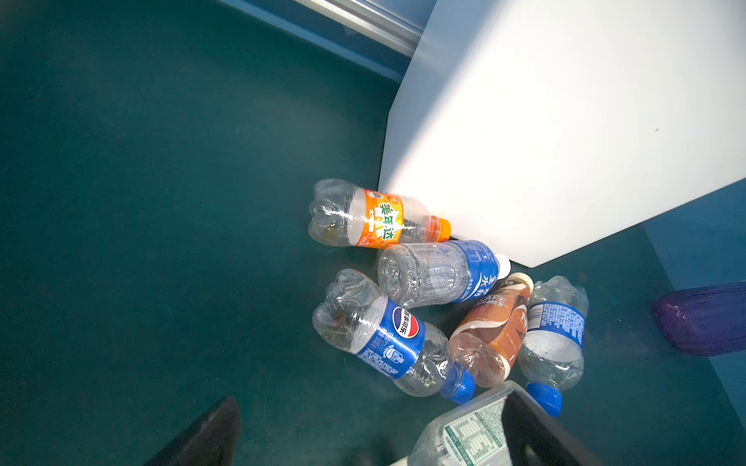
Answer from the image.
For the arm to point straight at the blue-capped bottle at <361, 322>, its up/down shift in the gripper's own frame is 4.9 cm down.
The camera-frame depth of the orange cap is 28.6 cm.
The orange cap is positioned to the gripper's right.
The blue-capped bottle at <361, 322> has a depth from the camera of 19.8 cm.
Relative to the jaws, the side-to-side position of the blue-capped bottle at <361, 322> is 0.4 cm to the left.
